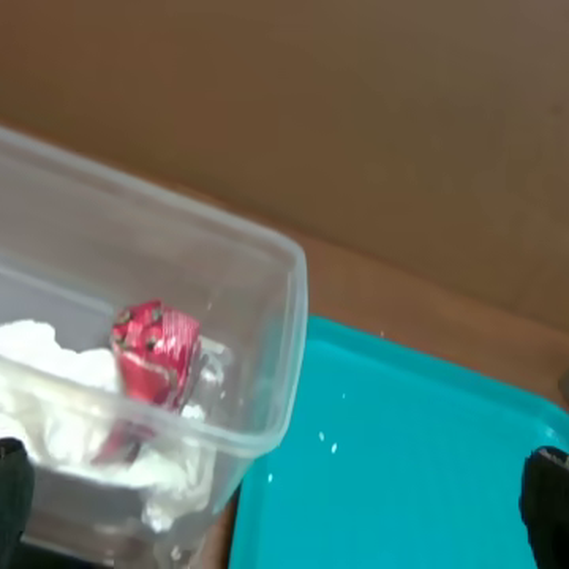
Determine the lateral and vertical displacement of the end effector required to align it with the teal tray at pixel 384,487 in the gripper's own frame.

It's 2.7 inches right and 7.6 inches down.

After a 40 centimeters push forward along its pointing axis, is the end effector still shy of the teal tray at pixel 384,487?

no

